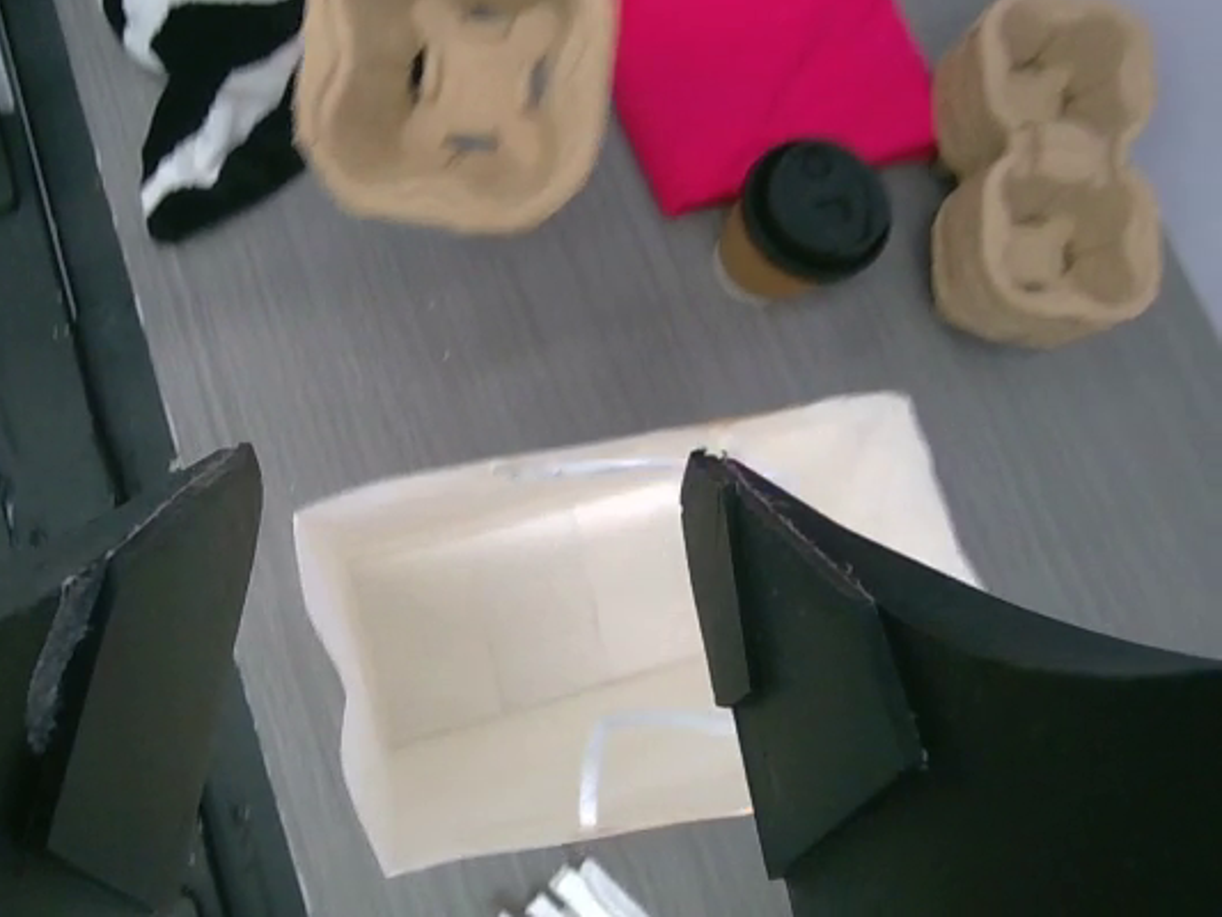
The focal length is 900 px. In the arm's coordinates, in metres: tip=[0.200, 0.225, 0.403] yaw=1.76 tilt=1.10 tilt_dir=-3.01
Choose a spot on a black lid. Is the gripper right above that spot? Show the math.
Black lid: at (817, 207)
Going straight down, the gripper lands at: (407, 543)
Offset right in the image ≈ 0.222 m
Offset up in the image ≈ 0.186 m
Image right, in the arm's axes = (cos(yaw), sin(yaw)) = (cos(1.76), sin(1.76)) = (-0.188, 0.982)
Image up, in the arm's axes = (-sin(yaw), cos(yaw)) = (-0.982, -0.188)
Move = offset right × image right + offset up × image up = 0.222 × (-0.188, 0.982) + 0.186 × (-0.982, -0.188) = (-0.224, 0.183) m
New position = tip + move = (0.200, 0.225) + (-0.224, 0.183) = (-0.024, 0.408) m
Length of the move = √((-0.224)² + 0.183²) = 0.289 m
Lined up (within 0.02 m)? 0.289 ≥ 0.02, so no
